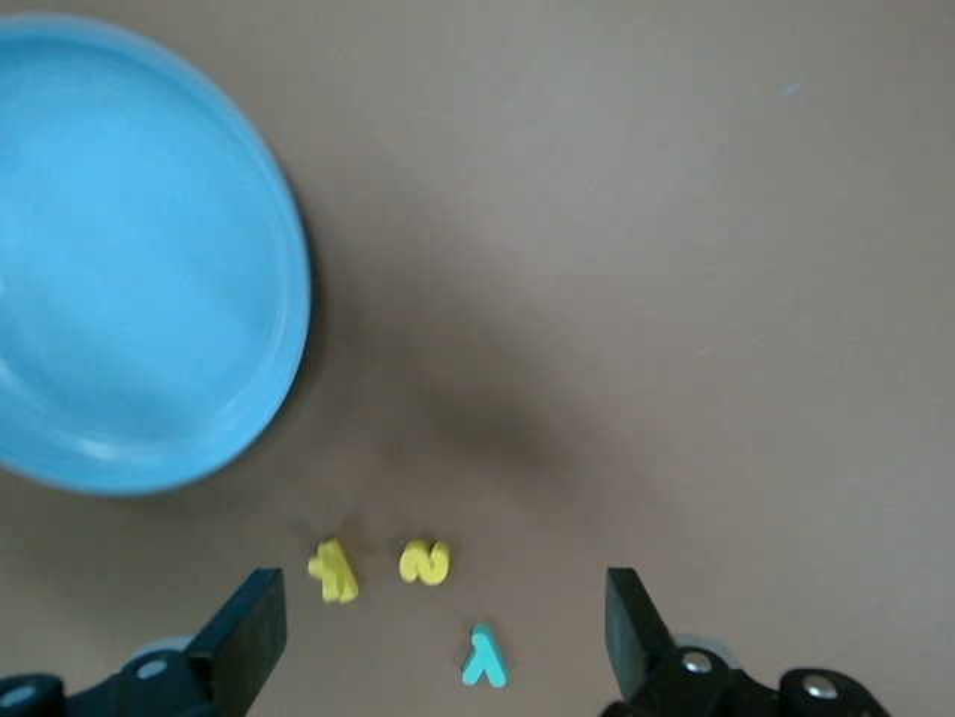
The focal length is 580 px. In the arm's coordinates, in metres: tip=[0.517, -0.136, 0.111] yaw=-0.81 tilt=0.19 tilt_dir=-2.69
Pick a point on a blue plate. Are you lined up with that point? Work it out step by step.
Blue plate: pixel (154, 254)
Spot straight below the gripper: (474, 426)
Offset right in the picture ~ -0.145 m
Offset up in the picture ~ 0.086 m
Picture right, in the arm's axes = (cos(yaw), sin(yaw)) = (cos(-0.81), sin(-0.81)) = (0.689, -0.724)
Picture up, in the arm's axes = (-sin(yaw), cos(yaw)) = (0.724, 0.689)
Move = offset right * picture right + offset up * picture up = -0.145 * (0.689, -0.724) + 0.086 * (0.724, 0.689) = (-0.038, 0.164) m
Goal = tip + move = (0.517, -0.136) + (-0.038, 0.164) = (0.479, 0.028) m
Distance to move = sqrt((-0.038)**2 + 0.164**2) = 0.168 m
Lined up (within 0.02 m)? 0.168 >= 0.02, so no
